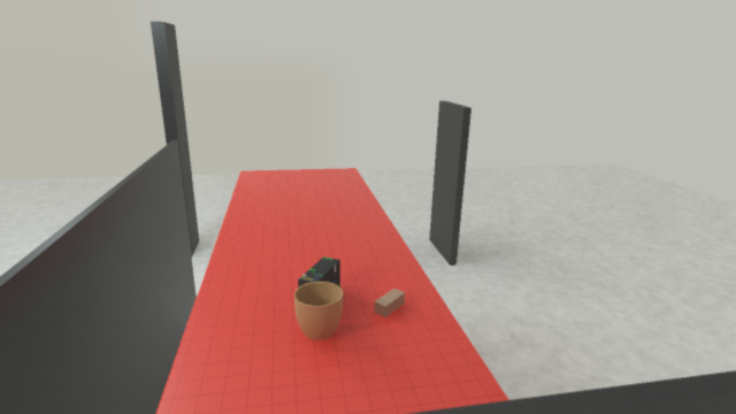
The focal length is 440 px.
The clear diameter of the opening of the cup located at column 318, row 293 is 8.7 centimetres.
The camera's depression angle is 19 degrees.
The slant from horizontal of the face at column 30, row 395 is 90 degrees.
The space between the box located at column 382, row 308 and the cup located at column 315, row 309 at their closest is 8.5 centimetres.
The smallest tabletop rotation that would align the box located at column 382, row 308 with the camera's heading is 38 degrees.
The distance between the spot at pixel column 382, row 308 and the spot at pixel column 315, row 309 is 17.0 centimetres.
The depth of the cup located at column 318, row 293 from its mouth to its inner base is 7.9 centimetres.
